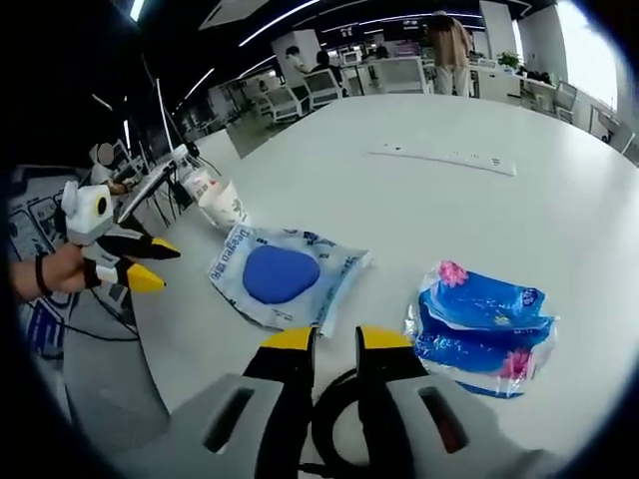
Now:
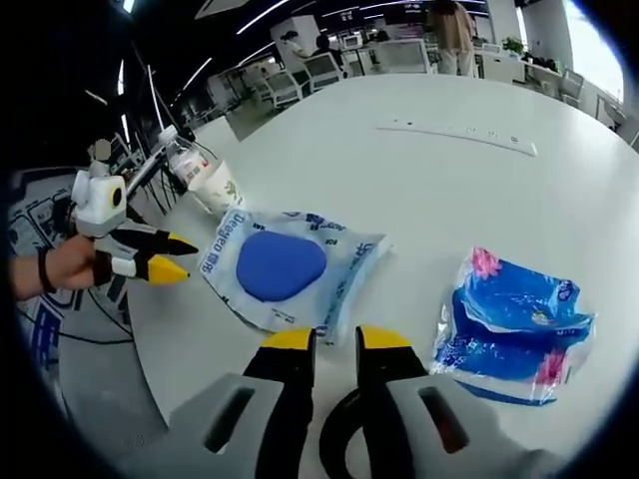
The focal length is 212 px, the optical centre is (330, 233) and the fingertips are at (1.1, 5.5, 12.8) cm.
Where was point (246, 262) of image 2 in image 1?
[251, 271]
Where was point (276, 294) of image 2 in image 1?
[276, 298]
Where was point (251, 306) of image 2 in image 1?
[255, 308]
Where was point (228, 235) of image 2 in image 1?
[234, 247]
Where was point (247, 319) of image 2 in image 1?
[251, 318]
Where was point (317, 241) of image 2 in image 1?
[311, 255]
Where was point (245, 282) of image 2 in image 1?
[250, 288]
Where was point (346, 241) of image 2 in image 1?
[337, 256]
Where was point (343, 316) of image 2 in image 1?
[331, 314]
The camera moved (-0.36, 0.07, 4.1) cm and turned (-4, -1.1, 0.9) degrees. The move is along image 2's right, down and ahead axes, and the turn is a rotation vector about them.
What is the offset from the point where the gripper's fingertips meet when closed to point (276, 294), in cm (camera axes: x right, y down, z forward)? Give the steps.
Same point in image 1: (276, 298)
Lens distortion: small
Without the rotation = (276, 298) rotated by (4, 1.1, -0.9) degrees = (282, 283)
Parallax in y = 283 - 294 = -11 px
Pixels from centre = 283 - 233 = 50 px
Depth = (focal length × move down - pixels from centre × move ahead) / parallax = (212 × 0.07 - 50 × 4.1) / (-11) = (14.84 - 205) / (-11) = -190.16 / (-11) = 17.3 cm
Right of the camera ≈ -4.6 cm
Down from the camera ≈ 5.3 cm
From the fingertips = (right, down, depth) - fingertips = (-4.6, 5.3, 17.3) - (1.1, 5.5, 12.8) = (-5.7, -0.2, 4.5) cm
Between the fingers? no
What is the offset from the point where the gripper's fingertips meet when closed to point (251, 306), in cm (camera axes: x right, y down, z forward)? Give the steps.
Same point in image 1: (255, 308)
Lens distortion: too large to triangulate
Depth by eye ≈ 18.0 cm
Right of the camera ≈ -7.4 cm
Down from the camera ≈ 6.9 cm
From the fingertips = (right, down, depth) - fingertips = (-7.4, 6.9, 18.0) - (1.1, 5.5, 12.8) = (-8.5, 1.4, 5.2) cm
Between the fingers? no
